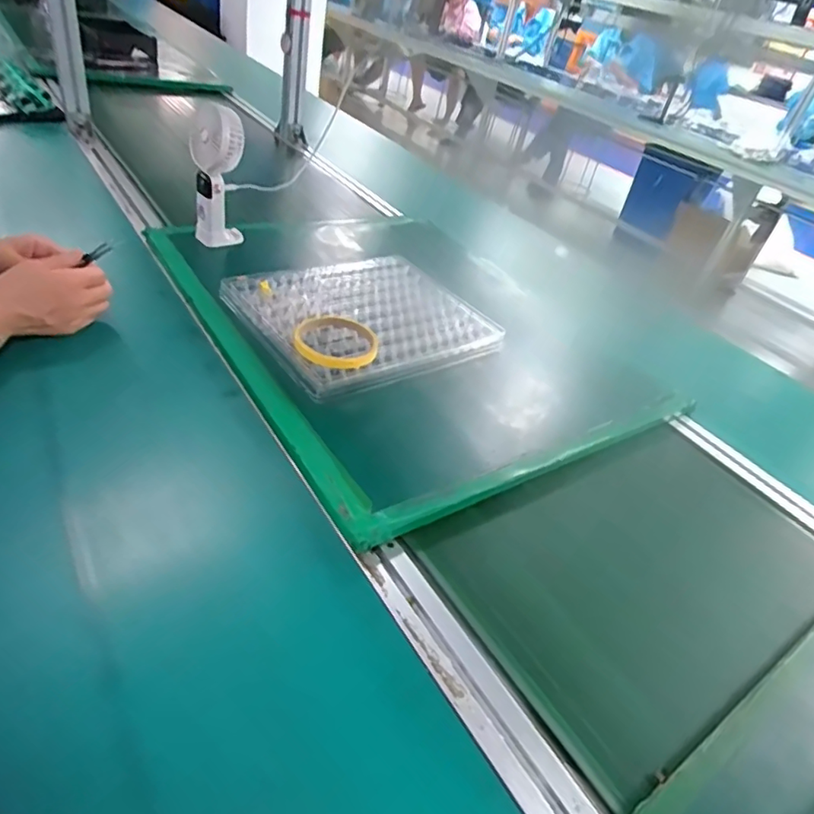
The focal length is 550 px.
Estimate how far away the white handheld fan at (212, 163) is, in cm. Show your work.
Edge pixels: (216, 102), (216, 248)
True span ~ 19.8 cm
Span in the image = 248 - 102 = 146 px
Distance from the camera = focal length * true span / span in the image = 550 * 19.8 / 146 = 74.6 cm
